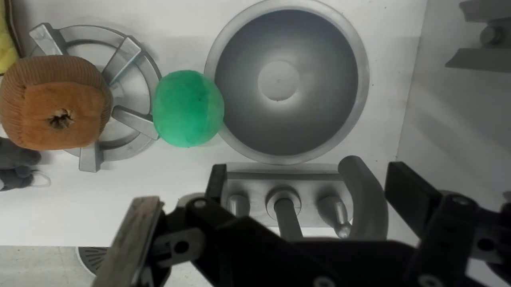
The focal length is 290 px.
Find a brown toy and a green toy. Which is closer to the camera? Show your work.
Brown toy: at (59, 111), depth ≈ 22.4 cm
Green toy: at (189, 108), depth ≈ 25.2 cm
Compare the depths: 22.4 < 25.2
Answer: brown toy
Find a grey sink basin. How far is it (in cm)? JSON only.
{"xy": [361, 75], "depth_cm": 30.7}
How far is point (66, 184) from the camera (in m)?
0.340
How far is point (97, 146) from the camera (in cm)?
30.8
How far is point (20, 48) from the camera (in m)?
0.276
